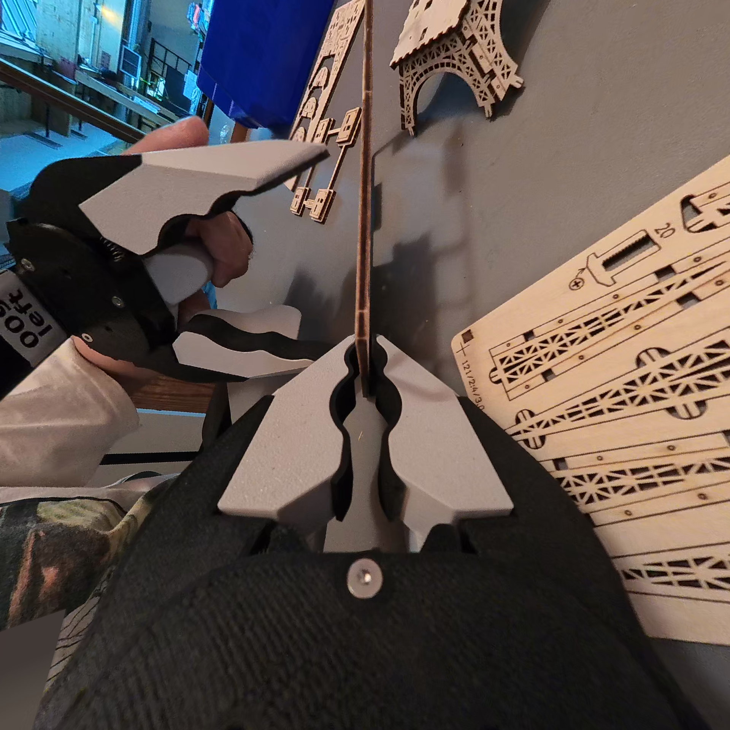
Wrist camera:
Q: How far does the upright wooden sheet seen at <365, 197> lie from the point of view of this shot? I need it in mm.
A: 111
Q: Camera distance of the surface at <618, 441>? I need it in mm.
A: 76
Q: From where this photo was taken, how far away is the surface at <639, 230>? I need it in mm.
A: 80
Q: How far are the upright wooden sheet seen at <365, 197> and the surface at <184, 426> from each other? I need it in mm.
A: 3565
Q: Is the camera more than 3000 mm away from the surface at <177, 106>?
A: Yes.
